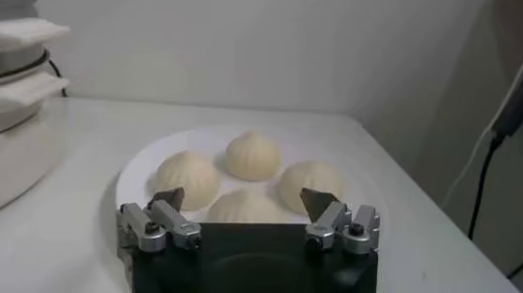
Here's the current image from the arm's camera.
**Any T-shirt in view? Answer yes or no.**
no

